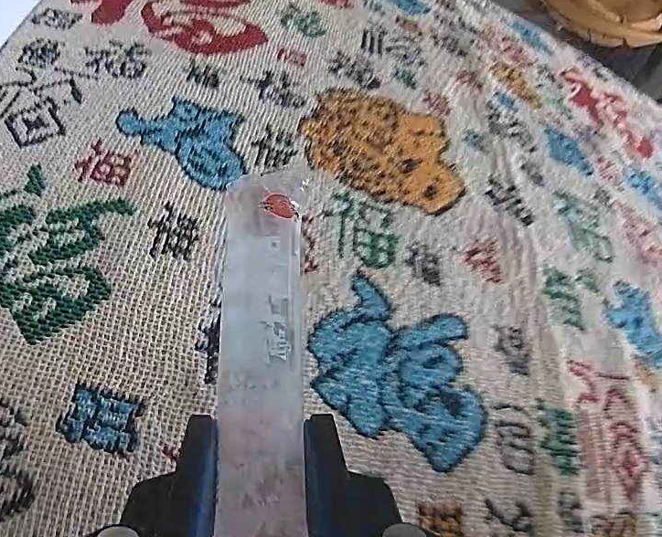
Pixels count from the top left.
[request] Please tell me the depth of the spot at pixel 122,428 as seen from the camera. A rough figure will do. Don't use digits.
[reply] Fifteen centimetres
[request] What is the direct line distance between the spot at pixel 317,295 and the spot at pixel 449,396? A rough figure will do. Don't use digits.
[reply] Six centimetres
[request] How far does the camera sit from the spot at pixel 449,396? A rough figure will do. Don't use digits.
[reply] Twenty-one centimetres
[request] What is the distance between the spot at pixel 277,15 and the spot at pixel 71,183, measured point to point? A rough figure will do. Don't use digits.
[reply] Twenty centimetres
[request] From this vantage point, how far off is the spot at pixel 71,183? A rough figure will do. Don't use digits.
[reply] Twenty centimetres
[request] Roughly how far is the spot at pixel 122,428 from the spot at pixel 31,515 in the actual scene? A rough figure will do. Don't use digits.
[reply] Four centimetres
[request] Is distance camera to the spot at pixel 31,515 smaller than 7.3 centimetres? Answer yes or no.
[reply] No
